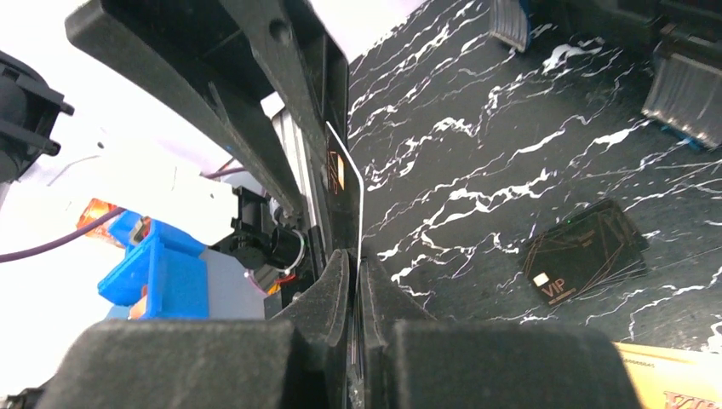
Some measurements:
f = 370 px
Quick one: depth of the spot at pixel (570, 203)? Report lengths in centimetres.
I'd say 35.8 cm.
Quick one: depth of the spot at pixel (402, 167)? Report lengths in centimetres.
I'd say 50.5 cm.
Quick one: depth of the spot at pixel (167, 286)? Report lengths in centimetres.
I'd say 61.7 cm.
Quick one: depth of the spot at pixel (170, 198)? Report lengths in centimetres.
I'd say 38.8 cm.
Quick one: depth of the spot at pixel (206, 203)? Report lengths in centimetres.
I'd say 41.7 cm.
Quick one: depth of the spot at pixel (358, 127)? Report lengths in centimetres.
I'd say 59.1 cm.
